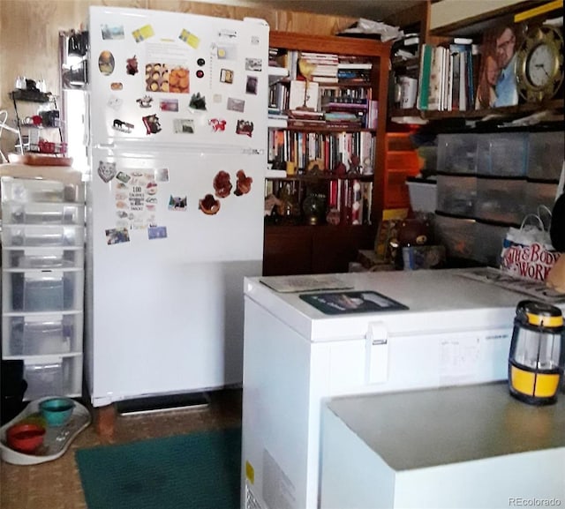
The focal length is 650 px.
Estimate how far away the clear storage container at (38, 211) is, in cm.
262.7
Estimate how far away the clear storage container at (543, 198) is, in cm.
236.7
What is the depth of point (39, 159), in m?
2.730
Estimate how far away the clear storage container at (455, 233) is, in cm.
284.0
